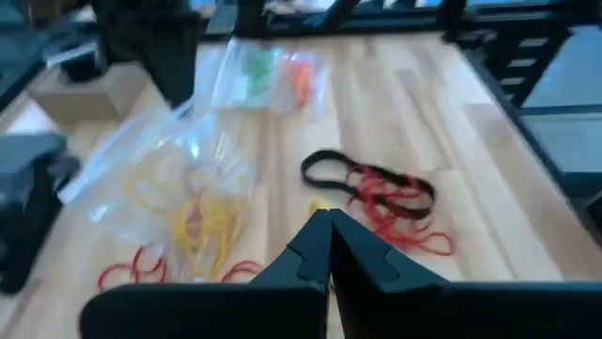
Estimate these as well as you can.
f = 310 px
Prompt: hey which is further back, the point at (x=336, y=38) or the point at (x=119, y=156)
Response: point at (x=336, y=38)

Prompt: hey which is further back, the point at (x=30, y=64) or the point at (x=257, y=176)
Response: point at (x=30, y=64)

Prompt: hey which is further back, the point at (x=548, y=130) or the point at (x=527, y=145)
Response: point at (x=548, y=130)

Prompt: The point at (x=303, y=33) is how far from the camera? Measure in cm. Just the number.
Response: 56.5

